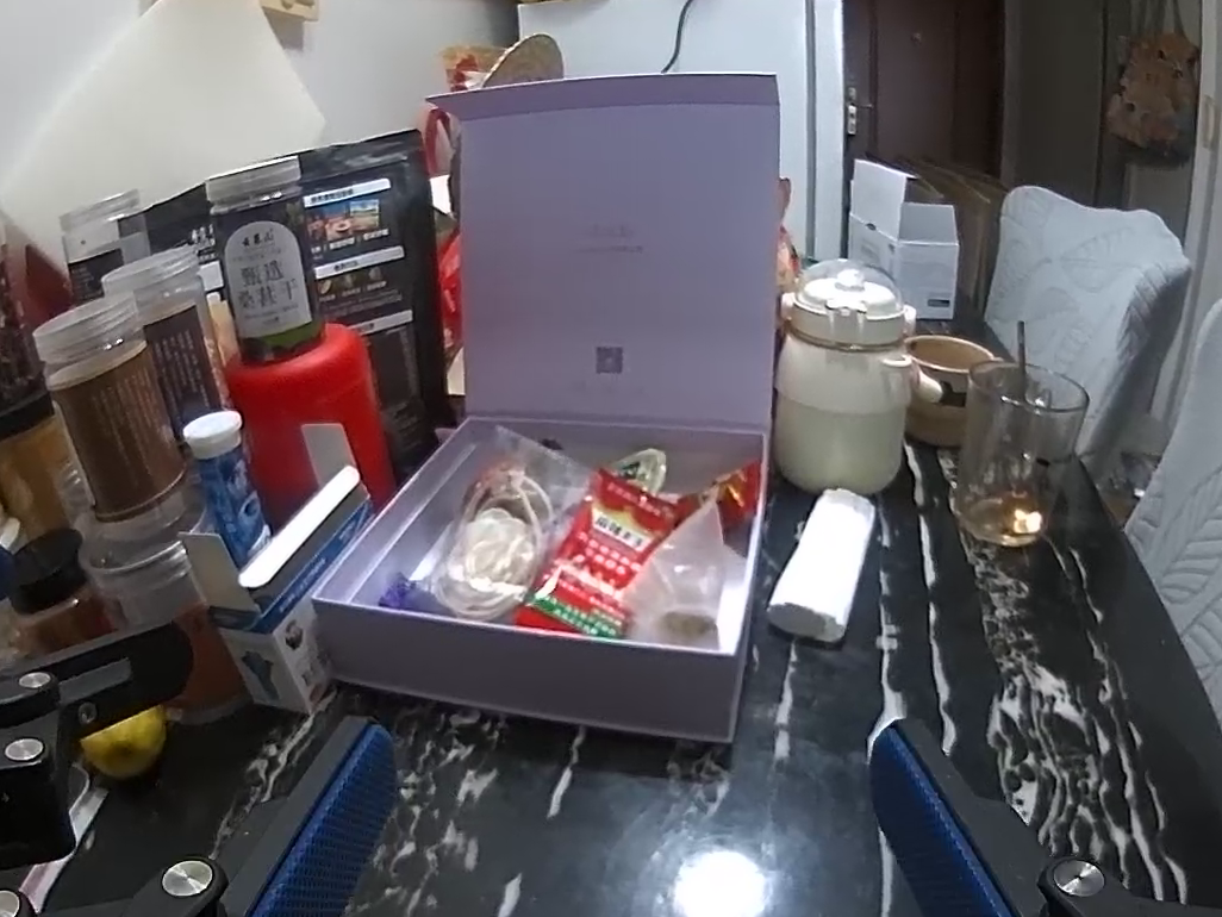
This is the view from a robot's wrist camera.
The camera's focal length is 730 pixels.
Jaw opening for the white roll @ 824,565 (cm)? 4.4 cm
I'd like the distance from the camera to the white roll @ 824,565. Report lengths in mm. 426 mm
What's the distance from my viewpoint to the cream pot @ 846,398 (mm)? 466 mm
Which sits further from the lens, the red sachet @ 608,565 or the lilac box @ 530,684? the red sachet
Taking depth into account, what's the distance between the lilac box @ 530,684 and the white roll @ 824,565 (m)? 0.189 m
